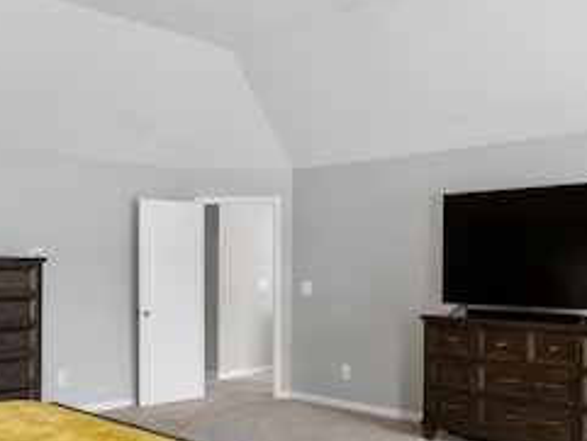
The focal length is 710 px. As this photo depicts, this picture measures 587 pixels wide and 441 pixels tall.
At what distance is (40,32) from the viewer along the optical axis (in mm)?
4910

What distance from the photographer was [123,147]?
6.40 meters

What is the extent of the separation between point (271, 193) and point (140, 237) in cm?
139

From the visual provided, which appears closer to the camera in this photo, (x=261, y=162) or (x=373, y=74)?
(x=373, y=74)

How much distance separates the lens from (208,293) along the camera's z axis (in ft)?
27.7

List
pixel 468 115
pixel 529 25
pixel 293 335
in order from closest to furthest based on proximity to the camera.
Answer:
pixel 529 25 < pixel 468 115 < pixel 293 335

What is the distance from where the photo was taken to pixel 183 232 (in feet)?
22.4

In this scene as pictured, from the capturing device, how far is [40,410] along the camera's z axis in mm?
3020

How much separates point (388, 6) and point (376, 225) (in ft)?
6.83

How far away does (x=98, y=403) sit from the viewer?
247 inches

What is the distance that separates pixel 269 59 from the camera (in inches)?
234

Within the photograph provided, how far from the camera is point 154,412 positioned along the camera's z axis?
617 cm

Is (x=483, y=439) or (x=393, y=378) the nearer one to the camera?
(x=483, y=439)

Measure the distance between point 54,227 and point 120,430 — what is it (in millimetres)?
3689

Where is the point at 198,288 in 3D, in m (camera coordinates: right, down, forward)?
(-0.95, 0.69, 6.92)

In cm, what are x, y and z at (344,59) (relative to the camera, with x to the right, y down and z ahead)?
(38, -122, 564)

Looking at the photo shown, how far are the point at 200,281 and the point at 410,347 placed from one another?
215cm

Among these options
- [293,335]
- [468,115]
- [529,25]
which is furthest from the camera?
[293,335]

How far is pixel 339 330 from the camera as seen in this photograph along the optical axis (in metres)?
6.63

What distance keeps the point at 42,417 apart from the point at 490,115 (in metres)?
4.00

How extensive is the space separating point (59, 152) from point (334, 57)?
2.48 metres

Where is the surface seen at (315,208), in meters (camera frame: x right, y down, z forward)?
(0.19, -0.10, 6.88)

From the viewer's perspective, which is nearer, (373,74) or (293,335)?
(373,74)
